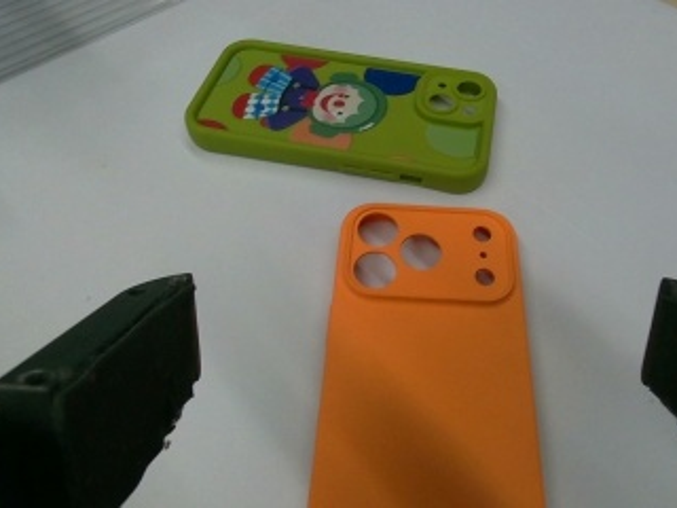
Camera-wise, pixel 147,403 or pixel 206,398, which is closer?
=> That's pixel 147,403.
Camera-wise, pixel 481,384 or pixel 485,56, which is closer?
=> That's pixel 481,384.
How far do you reckon pixel 210,149 is from pixel 650,130?
=> It's about 22.8 cm.
